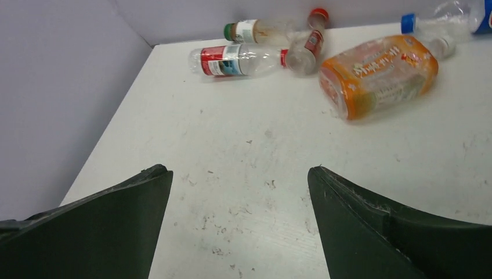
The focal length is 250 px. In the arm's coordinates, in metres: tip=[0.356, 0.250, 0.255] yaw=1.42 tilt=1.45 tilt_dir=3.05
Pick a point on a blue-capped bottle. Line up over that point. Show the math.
Blue-capped bottle: pixel (458, 20)
Where the gripper would land: (318, 241)
Gap right in the picture ≈ 0.262 m
Gap up in the picture ≈ 0.286 m
Picture right, in the arm's axes = (cos(yaw), sin(yaw)) = (cos(1.42), sin(1.42)) = (0.150, 0.989)
Picture up, in the arm's axes = (-sin(yaw), cos(yaw)) = (-0.989, 0.150)
Move = gap right * picture right + gap up * picture up = 0.262 * (0.150, 0.989) + 0.286 * (-0.989, 0.150) = (-0.244, 0.302) m
Target = tip + move = (0.356, 0.250) + (-0.244, 0.302) = (0.112, 0.552) m
Distance to move = sqrt((-0.244)^2 + 0.302^2) = 0.388 m
Lined up already (within 0.02 m)? 0.388 >= 0.02, so no
